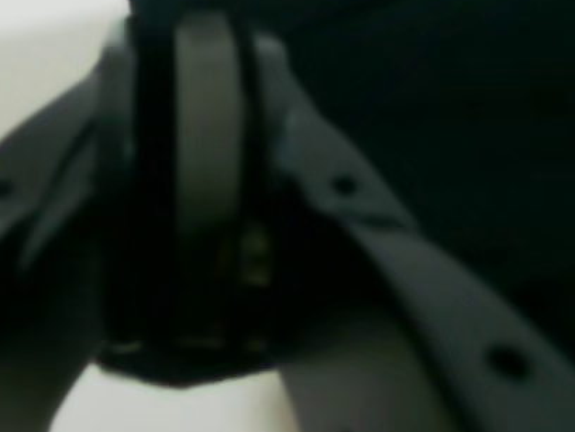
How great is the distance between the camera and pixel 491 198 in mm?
198

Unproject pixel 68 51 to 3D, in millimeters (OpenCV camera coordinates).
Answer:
(-71, -53, 236)

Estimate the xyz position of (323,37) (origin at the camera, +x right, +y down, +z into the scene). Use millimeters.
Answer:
(9, -46, 198)

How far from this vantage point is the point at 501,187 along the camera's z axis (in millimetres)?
197

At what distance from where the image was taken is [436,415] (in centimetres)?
6.6

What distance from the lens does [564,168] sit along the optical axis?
0.193 m

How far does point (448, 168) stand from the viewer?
19.8 cm

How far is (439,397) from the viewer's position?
0.214 feet

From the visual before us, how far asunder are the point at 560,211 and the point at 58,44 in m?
0.154

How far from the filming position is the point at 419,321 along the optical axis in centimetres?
7.0

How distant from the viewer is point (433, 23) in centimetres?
18.9

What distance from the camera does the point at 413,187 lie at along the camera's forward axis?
0.660 feet

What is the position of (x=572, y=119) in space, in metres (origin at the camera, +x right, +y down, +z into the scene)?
(0.066, -0.024, 0.189)
